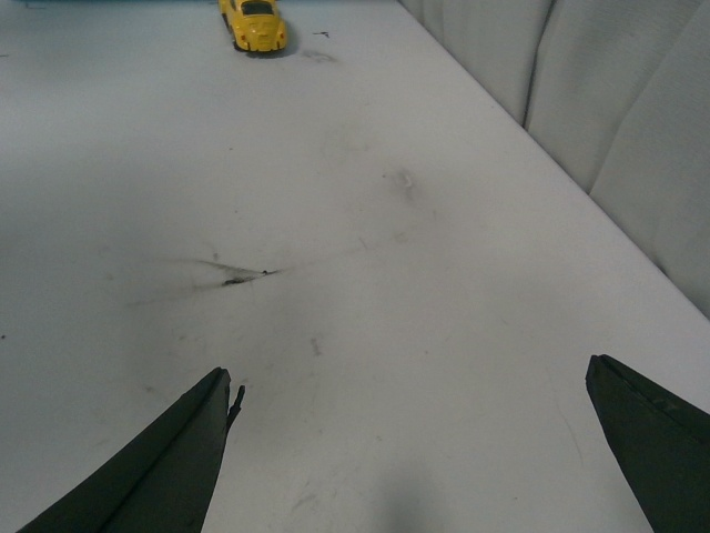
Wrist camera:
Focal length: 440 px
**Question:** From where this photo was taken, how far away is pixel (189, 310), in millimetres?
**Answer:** Approximately 217 millimetres.

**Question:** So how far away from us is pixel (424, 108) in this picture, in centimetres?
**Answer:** Somewhere near 35.7 centimetres.

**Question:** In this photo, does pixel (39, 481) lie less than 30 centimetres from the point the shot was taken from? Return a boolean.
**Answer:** true

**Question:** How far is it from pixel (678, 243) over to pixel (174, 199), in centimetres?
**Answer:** Around 28.9 centimetres, point to point.

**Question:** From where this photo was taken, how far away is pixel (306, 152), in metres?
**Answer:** I'd say 0.306 metres.

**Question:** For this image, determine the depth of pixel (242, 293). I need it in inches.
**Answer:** The depth is 8.9 inches.

